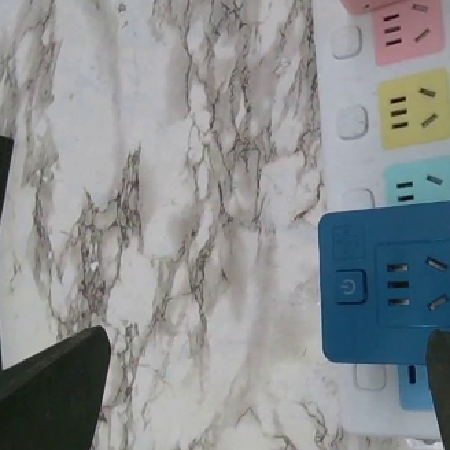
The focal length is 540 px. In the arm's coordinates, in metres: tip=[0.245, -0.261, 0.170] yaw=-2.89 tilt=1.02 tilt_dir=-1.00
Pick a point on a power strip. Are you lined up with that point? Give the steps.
Power strip: pixel (366, 51)
Spot straight below the gripper: (350, 333)
Offset right in the picture ≈ -0.011 m (measured in the arm's xy plane; from this camera angle, the point appears right of the landing spot)
Offset up in the picture ≈ 0.139 m
Picture right, in the arm's axes = (cos(yaw), sin(yaw)) = (cos(-2.89), sin(-2.89)) = (-0.969, -0.249)
Picture up, in the arm's axes = (-sin(yaw), cos(yaw)) = (0.249, -0.969)
Move = offset right × picture right + offset up × picture up = -0.011 × (-0.969, -0.249) + 0.139 × (0.249, -0.969) = (0.045, -0.132) m
Goal = tip + move = (0.245, -0.261) + (0.045, -0.132) = (0.290, -0.393) m
Length of the move = √(0.045² + (-0.132)²) = 0.139 m
Lined up (within 0.02 m)? 0.139 ≥ 0.02, so no
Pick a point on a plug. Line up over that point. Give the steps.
Plug: pixel (406, 270)
Spot straight below the gripper: (350, 333)
Offset right in the picture ≈ 0.023 m
Offset up in the picture ≈ 0.024 m
Picture right, in the arm's axes = (cos(yaw), sin(yaw)) = (cos(-2.89), sin(-2.89)) = (-0.969, -0.249)
Picture up, in the arm's axes = (-sin(yaw), cos(yaw)) = (0.249, -0.969)
Move = offset right × picture right + offset up × picture up = 0.023 × (-0.969, -0.249) + 0.024 × (0.249, -0.969) = (-0.016, -0.029) m
Goal = tip + move = (0.245, -0.261) + (-0.016, -0.029) = (0.229, -0.290) m
Length of the move = √((-0.016)² + (-0.029)²) = 0.033 m
Lined up before the move (within 0.02 m)? 0.033 ≥ 0.02, so no
